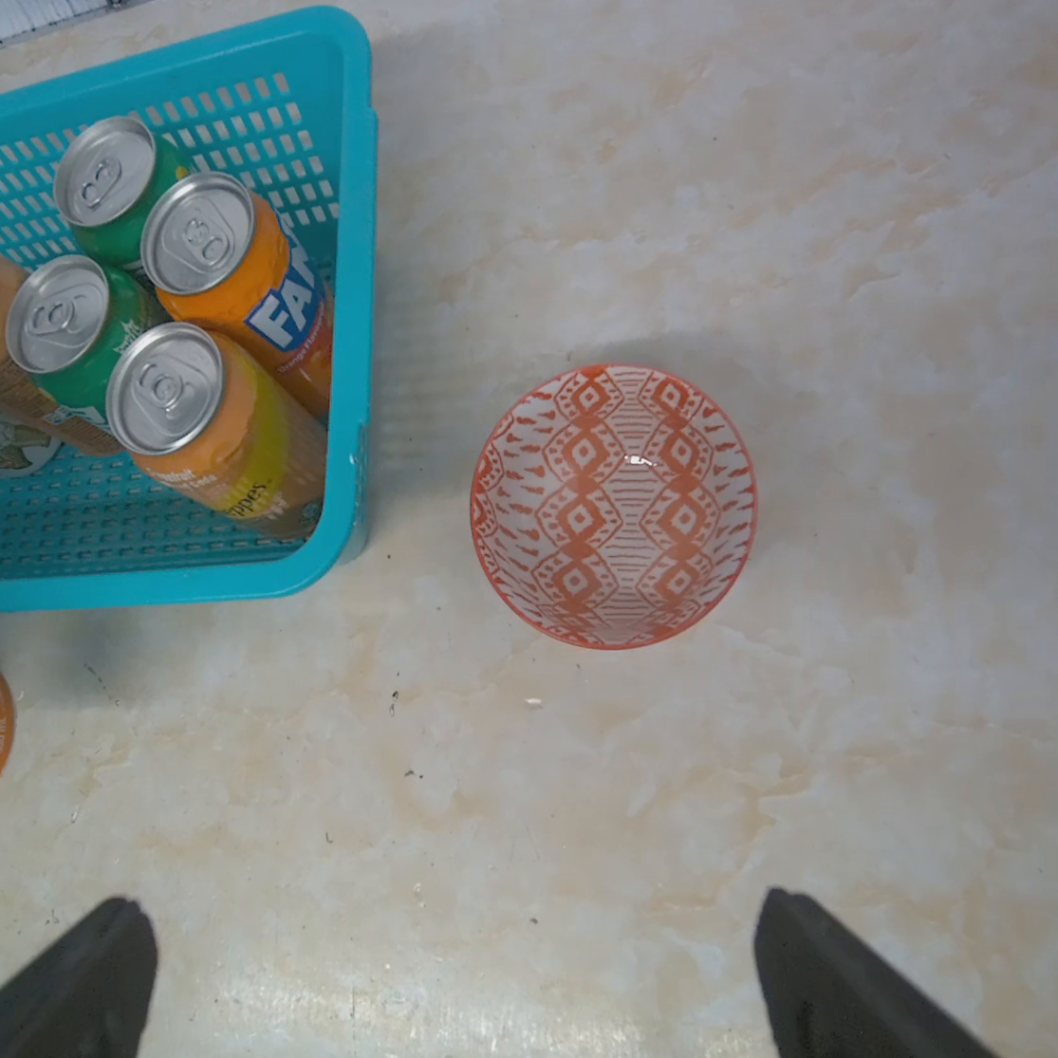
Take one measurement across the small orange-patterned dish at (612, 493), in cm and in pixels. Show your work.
Real size ≈ 11.6 cm
Edges: (471, 506), (755, 506)
Apparent size = 755 − 471 = 284 px
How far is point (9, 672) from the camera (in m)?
0.39
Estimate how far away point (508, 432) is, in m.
0.28
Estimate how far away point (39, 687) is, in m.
0.38
